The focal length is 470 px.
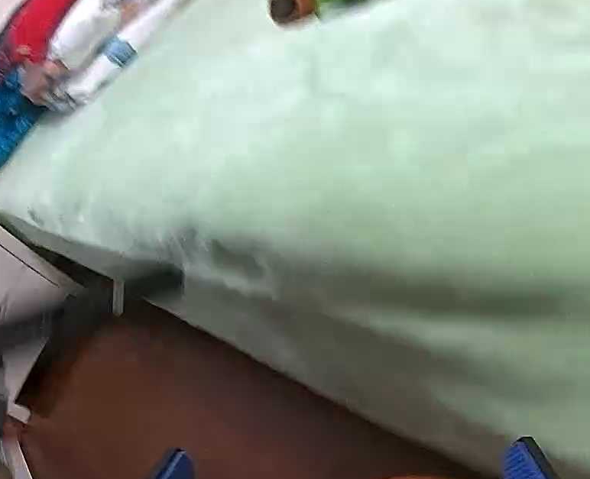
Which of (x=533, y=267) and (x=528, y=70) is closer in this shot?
(x=533, y=267)

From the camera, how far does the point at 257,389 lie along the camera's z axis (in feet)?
3.06

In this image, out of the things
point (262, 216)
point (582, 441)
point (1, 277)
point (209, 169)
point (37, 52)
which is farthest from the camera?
point (1, 277)

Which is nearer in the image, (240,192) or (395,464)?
(240,192)

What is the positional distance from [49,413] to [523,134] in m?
1.72

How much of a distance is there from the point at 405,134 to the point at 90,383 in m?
1.45

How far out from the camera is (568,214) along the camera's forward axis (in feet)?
0.44

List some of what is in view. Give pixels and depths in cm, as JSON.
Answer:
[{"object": "dark red floor", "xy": [209, 411], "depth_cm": 97.7}, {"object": "bed", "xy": [575, 218], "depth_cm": 13.3}]

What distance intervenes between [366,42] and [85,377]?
1459 millimetres

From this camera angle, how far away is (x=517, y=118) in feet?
0.55

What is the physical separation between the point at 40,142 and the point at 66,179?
0.87 m

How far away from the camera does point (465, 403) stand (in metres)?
0.19

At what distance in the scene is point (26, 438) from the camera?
1.44 metres

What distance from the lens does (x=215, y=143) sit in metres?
0.32

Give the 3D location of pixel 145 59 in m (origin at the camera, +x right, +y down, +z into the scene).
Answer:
(-0.350, -0.430, 1.006)

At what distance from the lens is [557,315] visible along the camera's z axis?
137mm

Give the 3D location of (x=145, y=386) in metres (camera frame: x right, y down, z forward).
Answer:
(-0.410, 0.377, 1.179)

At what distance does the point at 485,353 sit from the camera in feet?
0.54
